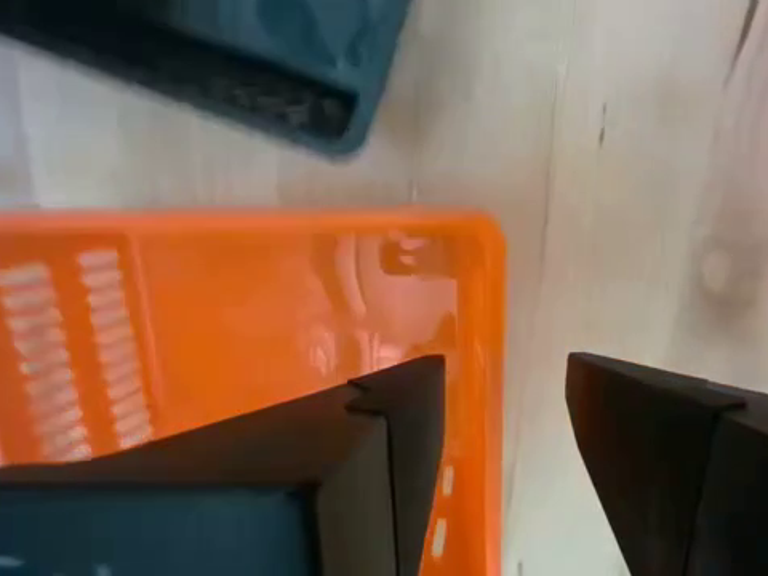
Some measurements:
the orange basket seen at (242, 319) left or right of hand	left
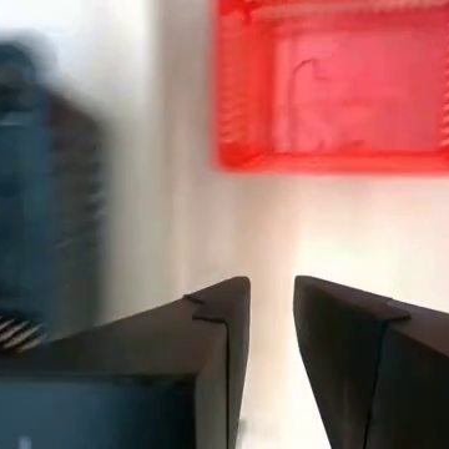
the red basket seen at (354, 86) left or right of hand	right
